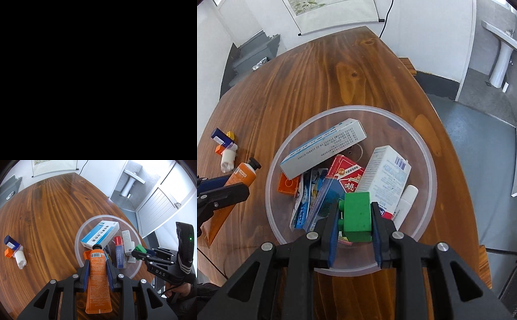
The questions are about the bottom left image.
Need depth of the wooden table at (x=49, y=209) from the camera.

Around 25.1 cm.

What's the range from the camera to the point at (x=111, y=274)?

Around 8.0 cm.

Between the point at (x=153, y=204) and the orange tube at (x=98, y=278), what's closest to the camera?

The orange tube at (x=98, y=278).

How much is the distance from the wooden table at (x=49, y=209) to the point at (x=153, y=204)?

Around 154.3 cm.

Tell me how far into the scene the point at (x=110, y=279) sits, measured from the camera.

Around 7.8 cm.

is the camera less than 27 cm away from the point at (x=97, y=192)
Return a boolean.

False

